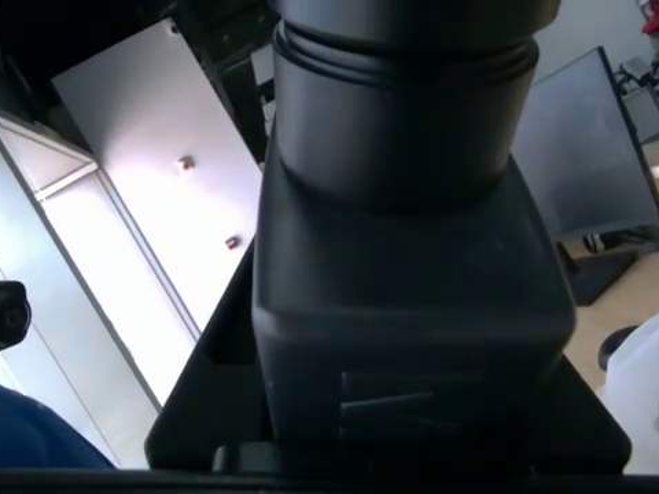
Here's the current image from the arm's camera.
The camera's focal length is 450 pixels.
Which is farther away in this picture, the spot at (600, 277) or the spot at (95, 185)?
The spot at (95, 185).

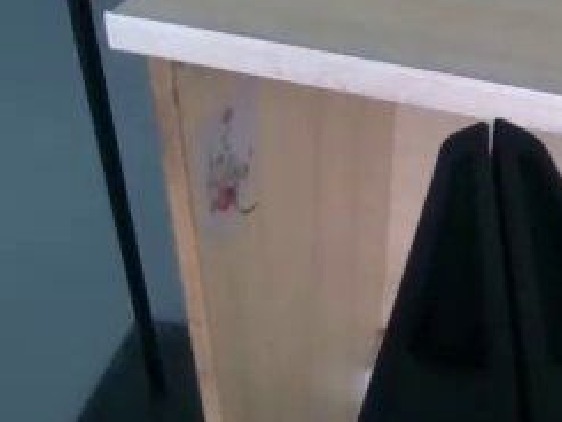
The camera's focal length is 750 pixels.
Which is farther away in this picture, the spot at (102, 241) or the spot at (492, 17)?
The spot at (102, 241).

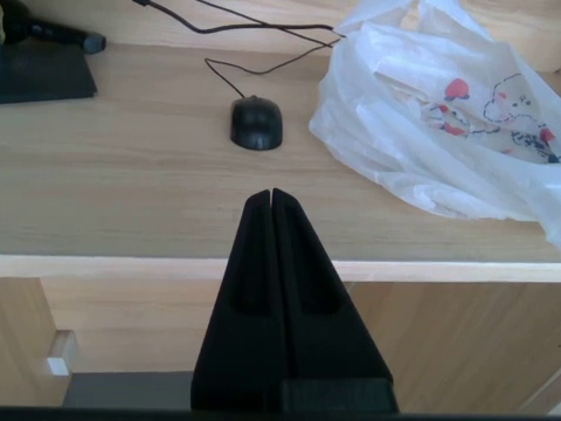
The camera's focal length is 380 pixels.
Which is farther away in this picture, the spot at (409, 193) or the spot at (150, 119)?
The spot at (150, 119).

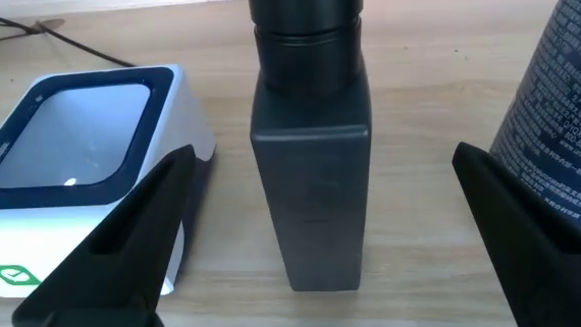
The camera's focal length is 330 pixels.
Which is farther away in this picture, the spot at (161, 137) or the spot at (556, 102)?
The spot at (161, 137).

